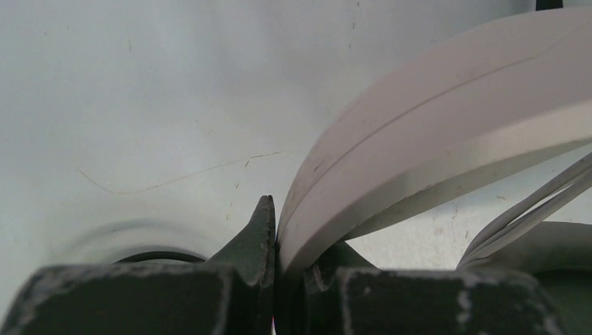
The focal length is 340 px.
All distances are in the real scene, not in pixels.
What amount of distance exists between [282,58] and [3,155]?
244 millimetres

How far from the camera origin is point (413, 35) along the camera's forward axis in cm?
24.3

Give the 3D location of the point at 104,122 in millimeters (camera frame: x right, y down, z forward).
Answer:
(-152, -35, 270)

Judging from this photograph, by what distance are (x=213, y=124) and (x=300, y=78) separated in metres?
0.076

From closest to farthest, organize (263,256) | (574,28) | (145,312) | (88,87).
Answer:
(145,312) → (574,28) → (263,256) → (88,87)

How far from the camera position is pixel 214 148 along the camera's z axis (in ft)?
0.872

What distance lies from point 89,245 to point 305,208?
0.905ft

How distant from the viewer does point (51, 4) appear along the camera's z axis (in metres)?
0.260

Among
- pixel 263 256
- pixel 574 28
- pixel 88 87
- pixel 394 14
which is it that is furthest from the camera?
pixel 88 87

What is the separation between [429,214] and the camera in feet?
0.853

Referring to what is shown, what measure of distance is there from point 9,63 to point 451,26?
1.114 feet

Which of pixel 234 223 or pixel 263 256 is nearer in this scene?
pixel 263 256

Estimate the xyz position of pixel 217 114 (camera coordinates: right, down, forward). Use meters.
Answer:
(-0.060, -0.040, 0.262)

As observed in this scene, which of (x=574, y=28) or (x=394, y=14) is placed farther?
(x=394, y=14)

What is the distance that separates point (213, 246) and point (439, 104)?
0.803 feet

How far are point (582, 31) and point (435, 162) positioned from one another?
3.7 centimetres

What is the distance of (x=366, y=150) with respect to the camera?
0.071 meters

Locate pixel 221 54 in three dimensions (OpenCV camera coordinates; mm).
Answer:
(-56, -85, 255)

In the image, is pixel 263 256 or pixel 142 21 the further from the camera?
pixel 142 21

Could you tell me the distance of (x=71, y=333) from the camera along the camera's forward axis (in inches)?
1.21

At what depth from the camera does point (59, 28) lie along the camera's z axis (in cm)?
26.2

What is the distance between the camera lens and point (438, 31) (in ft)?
0.791

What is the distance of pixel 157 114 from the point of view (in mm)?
266
